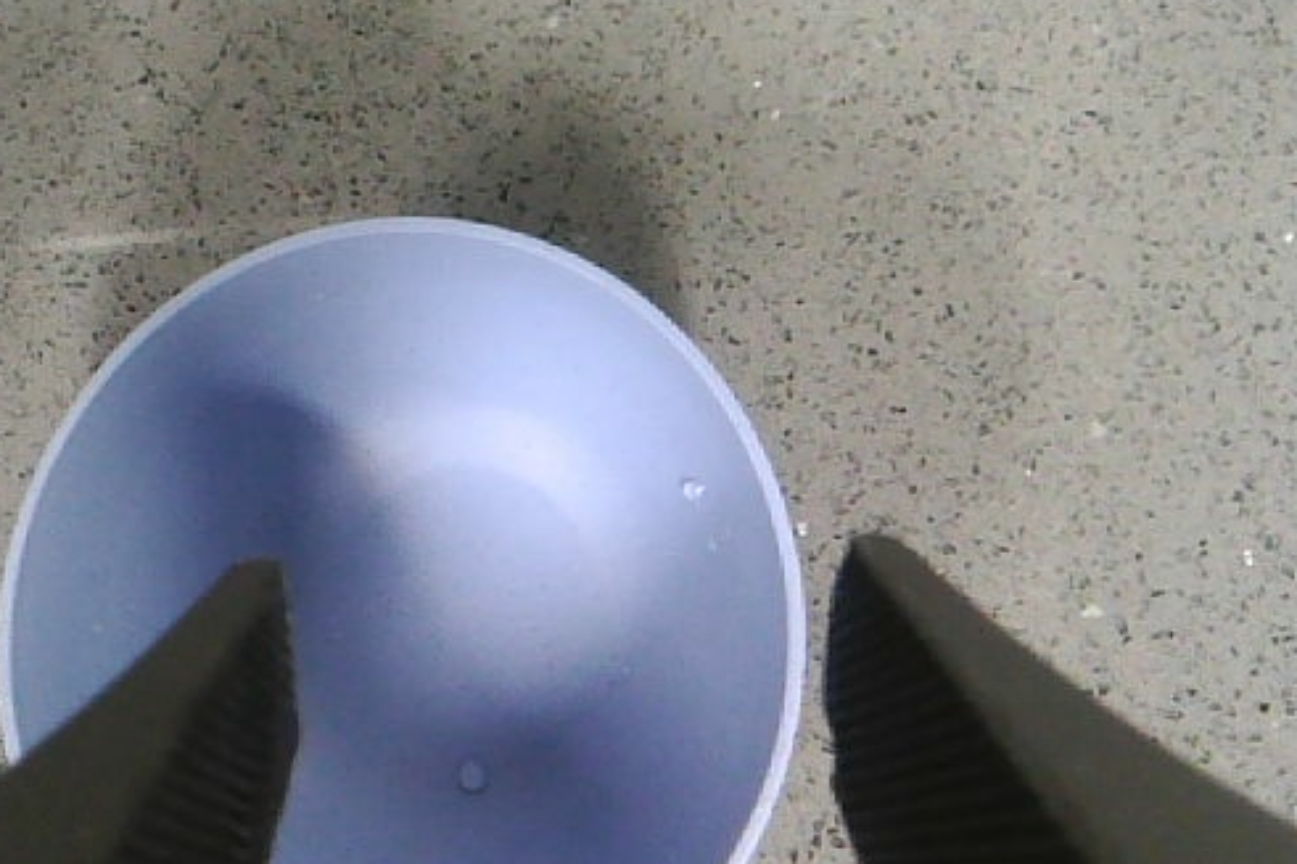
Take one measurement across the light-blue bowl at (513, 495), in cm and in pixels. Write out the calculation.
Physical span ≈ 14.7 cm
Edges: (6, 587), (799, 587)
Span in pixels = 799 - 6 = 793 px
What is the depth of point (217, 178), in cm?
33.5
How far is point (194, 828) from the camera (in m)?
0.087
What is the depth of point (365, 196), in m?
0.329
